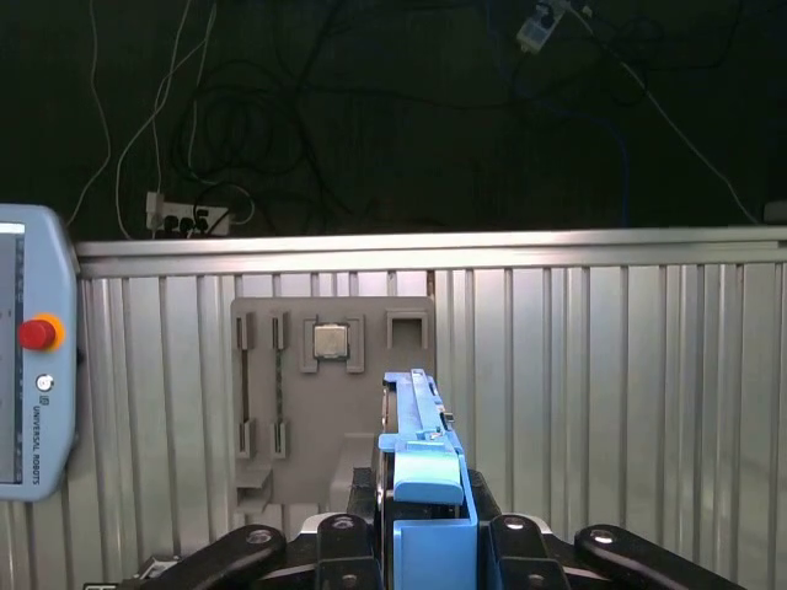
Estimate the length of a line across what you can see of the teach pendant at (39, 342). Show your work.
Real size ~ 29.4 cm
Edge pixels: (39, 205), (39, 499)
Size in pixels = 499 - 205 = 294 px
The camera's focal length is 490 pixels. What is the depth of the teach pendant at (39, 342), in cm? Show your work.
Distance from the camera = focal length * real size / size in pixels = 490 * 29.4 / 294 = 49.0 cm
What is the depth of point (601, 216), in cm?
133.6
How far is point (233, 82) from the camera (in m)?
1.324
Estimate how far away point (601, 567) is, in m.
0.101
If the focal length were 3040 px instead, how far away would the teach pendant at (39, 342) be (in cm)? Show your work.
Distance from the camera = focal length * real size / size in pixels = 3040 * 29.4 / 294 = 304.0 cm
